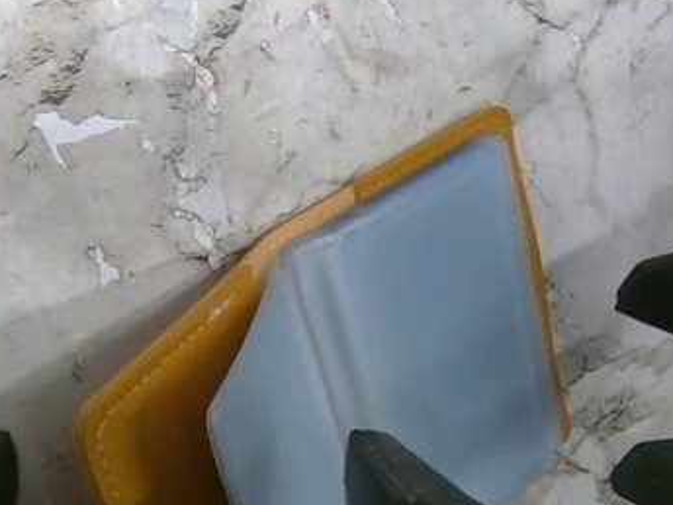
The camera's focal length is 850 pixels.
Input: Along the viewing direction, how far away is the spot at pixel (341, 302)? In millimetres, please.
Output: 192 millimetres
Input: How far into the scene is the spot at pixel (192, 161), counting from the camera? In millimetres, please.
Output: 170 millimetres
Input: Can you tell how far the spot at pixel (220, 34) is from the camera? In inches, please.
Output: 6.9 inches
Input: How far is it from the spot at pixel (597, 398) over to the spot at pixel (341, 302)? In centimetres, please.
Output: 13.3 centimetres
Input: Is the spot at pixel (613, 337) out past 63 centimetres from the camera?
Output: no
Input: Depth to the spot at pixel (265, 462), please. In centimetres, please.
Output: 14.7 centimetres
